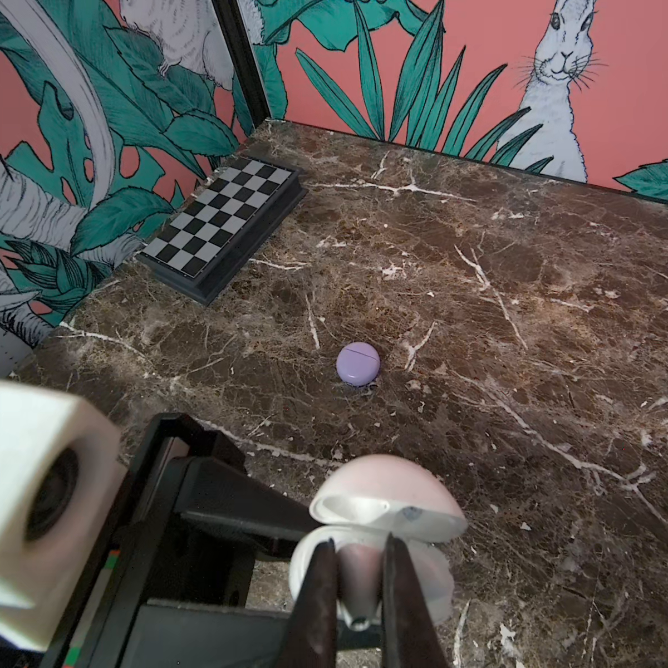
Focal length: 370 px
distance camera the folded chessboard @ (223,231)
About 53.8 centimetres.

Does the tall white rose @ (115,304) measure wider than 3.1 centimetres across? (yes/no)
The camera can't see the tall white rose from here.

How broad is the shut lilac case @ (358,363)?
About 5.0 centimetres.

